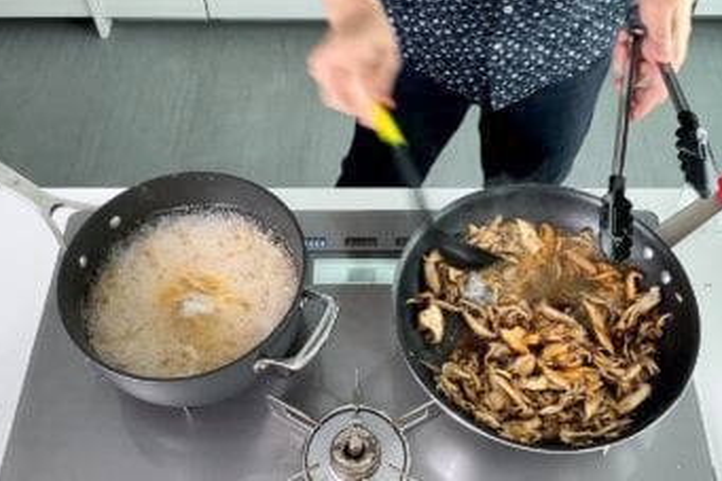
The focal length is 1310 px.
[INFO] the black tongs near 684,149 z-depth: 1.29 m.
[INFO] far object the dark jeans vs the pile of mushrooms: The dark jeans.
[INFO] point 289,399 range from camera: 1.33 m.
[INFO] estimated 3D distance, the black tongs near 684,149 to the black frying pan near 644,259: 0.14 m.
[INFO] the black frying pan near 644,259 distance from lens: 1.37 m.
[INFO] range the pile of mushrooms near 543,335 to the dark jeans near 500,132: 0.50 m.
[INFO] lens-to-point 278,261 distance: 1.33 m.
[INFO] point 157,331 distance from lens: 1.29 m.
